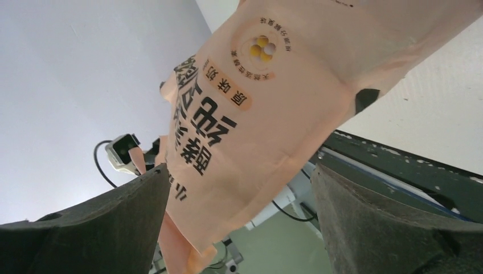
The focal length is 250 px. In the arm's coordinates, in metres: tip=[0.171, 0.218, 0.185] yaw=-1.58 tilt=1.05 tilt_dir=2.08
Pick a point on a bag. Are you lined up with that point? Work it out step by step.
Bag: at (295, 81)
Going straight down, the gripper lands at: (450, 26)
Offset right in the image ≈ -0.023 m
Offset up in the image ≈ 0.013 m (as if seen from straight overhead; perspective puts the point's pixel below the landing spot)
Image right, in the arm's axes = (cos(yaw), sin(yaw)) = (cos(-1.58), sin(-1.58)) = (-0.009, -1.000)
Image up, in the arm's axes = (-sin(yaw), cos(yaw)) = (1.000, -0.009)
Move = offset right · image right + offset up · image up = -0.023 · (-0.009, -1.000) + 0.013 · (1.000, -0.009) = (0.013, 0.023) m
Target = tip + move = (0.171, 0.218) + (0.013, 0.023) = (0.184, 0.241) m
Length of the move = √(0.013² + 0.023²) = 0.026 m
Lined up (within 0.02 m)? 0.026 ≥ 0.02, so no
